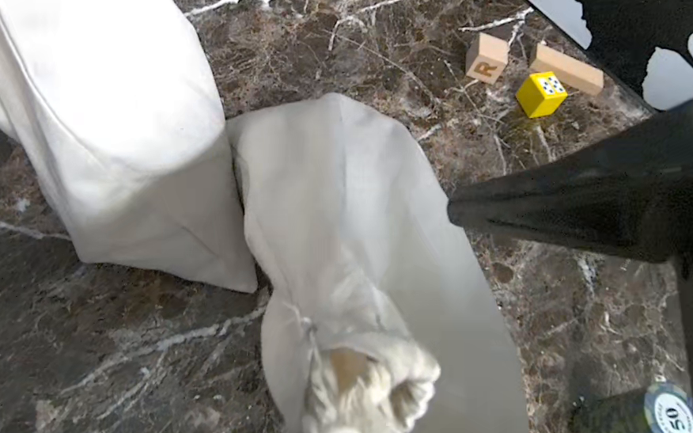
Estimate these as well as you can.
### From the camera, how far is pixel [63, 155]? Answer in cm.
23.4 cm from the camera.

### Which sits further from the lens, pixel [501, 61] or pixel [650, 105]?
The more distant is pixel [650, 105].

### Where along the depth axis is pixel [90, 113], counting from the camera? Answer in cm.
Around 23.7 cm.

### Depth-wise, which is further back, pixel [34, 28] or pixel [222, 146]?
Pixel [222, 146], it's more distant.

